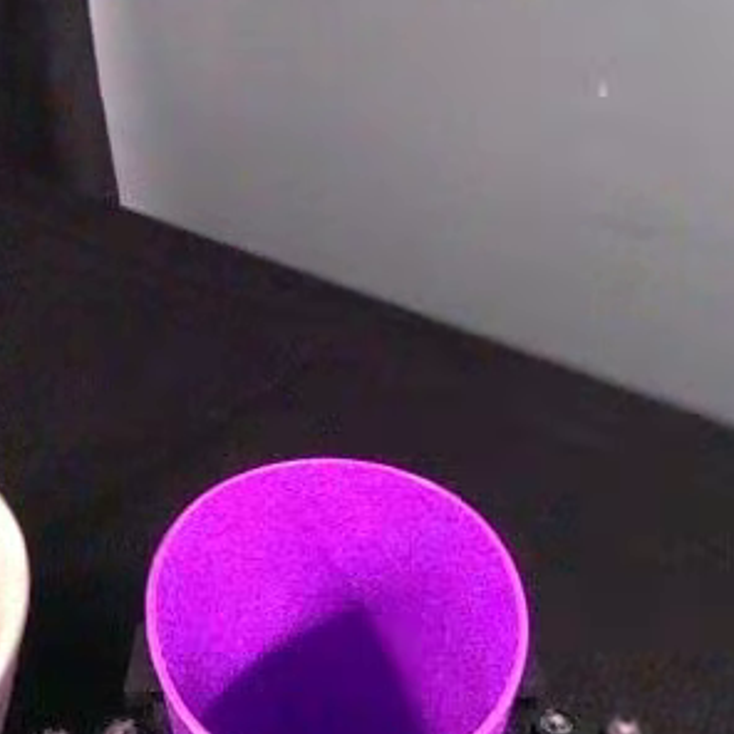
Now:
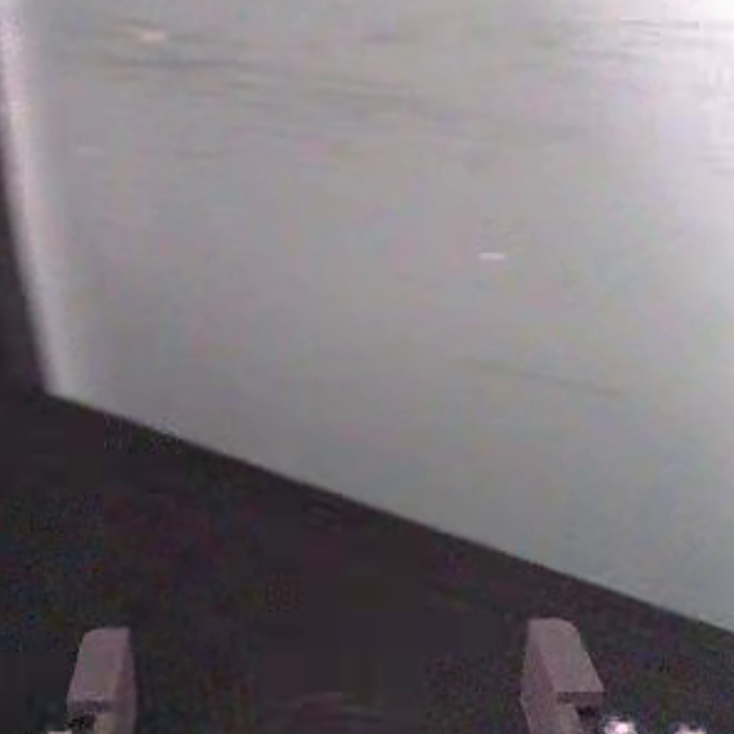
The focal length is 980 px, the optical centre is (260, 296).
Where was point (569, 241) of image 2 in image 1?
[693, 77]
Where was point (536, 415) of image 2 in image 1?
[636, 268]
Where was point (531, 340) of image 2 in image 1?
[639, 187]
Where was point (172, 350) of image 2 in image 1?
[246, 192]
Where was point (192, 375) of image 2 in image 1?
[266, 219]
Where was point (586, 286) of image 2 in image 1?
[707, 127]
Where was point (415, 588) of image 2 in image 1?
[528, 408]
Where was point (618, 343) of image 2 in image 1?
out of view
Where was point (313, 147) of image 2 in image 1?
out of view
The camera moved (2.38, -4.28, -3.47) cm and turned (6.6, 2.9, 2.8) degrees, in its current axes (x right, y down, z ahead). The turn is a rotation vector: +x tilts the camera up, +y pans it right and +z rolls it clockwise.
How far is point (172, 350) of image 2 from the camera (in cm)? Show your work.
Match in image 1: (246, 192)
Lens distortion: small
Corrected for the turn = (246, 192) rotated by (-6.6, -2.9, -2.8) degrees = (194, 307)
Parallax in y = 307 - 350 = -43 px
Pixels from centre = 307 - 296 = 11 px
Depth = (focal length * move down - pixels from centre * move ahead) / parallax = (980 * (-4.28) - 11 * (-3.47)) / (-43) = (-4194.4 - (-38.17)) / (-43) = -4156.23 / (-43) = 96.7 cm
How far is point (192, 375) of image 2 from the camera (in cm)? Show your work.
Match in image 1: (266, 219)
Lens distortion: small
Corrected for the turn = (266, 219) rotated by (-6.6, -2.9, -2.8) degrees = (215, 333)
Parallax in y = 333 - 375 = -42 px
Pixels from centre = 333 - 296 = 37 px
Depth = (focal length * move down - pixels from centre * move ahead) / parallax = (980 * (-4.28) - 37 * (-3.47)) / (-42) = (-4194.4 - (-128.39)) / (-42) = -4066.01 / (-42) = 96.8 cm
